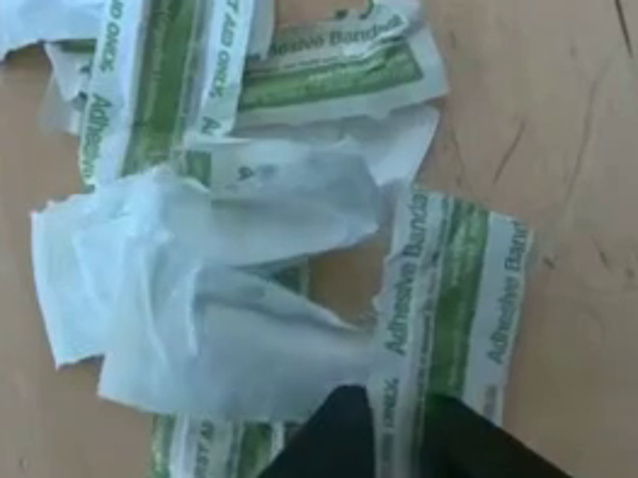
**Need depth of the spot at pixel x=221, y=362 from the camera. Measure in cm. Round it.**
11cm

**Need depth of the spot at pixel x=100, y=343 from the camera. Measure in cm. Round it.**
12cm

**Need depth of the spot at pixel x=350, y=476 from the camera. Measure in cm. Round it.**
8cm

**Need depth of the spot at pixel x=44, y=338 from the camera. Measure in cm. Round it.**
12cm

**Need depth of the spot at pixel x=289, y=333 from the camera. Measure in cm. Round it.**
11cm

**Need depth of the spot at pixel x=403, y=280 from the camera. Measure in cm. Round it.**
11cm

